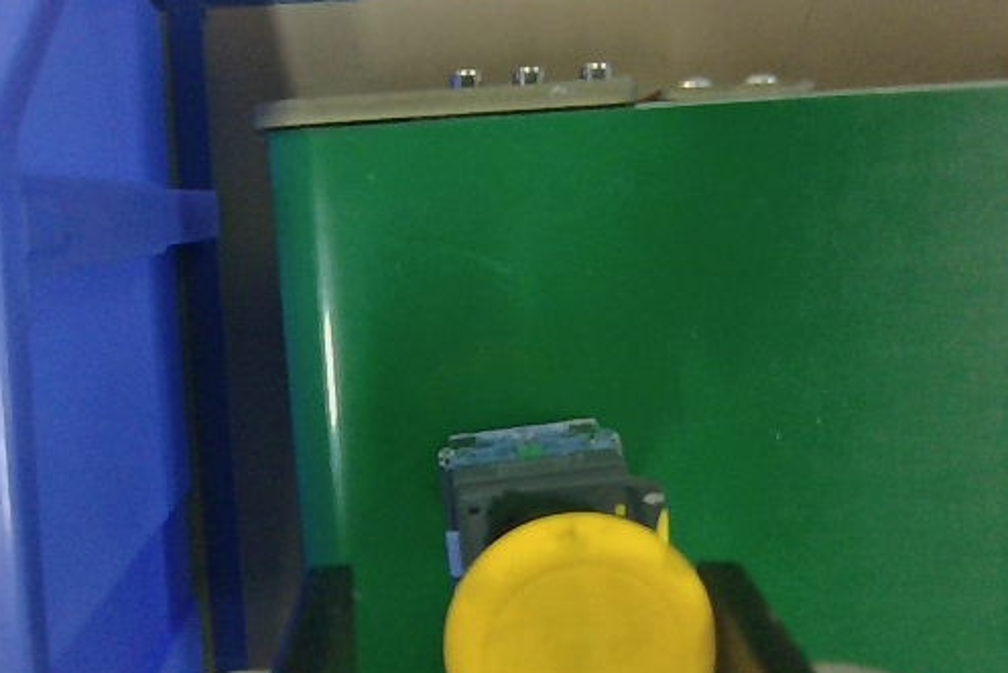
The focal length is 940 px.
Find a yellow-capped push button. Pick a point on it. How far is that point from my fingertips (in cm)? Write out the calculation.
Where the fingertips would meet: at (521, 617), depth ≈ 16.0 cm
Yellow-capped push button: at (580, 621), depth ≈ 14.2 cm
Forward = object depth − fingertip depth = 14.2 − 16.0 = -1.8 cm
Right of the fingertips ≈ 0.8 cm
Down from the fingertips ≈ -0.6 cm
Distance = √(forward² + right² + down²) = √((-1.8)² + 0.8² + (-0.6)²) = 2.1 cm
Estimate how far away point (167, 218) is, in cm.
21.7
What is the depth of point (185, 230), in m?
0.231
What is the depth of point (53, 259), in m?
0.156
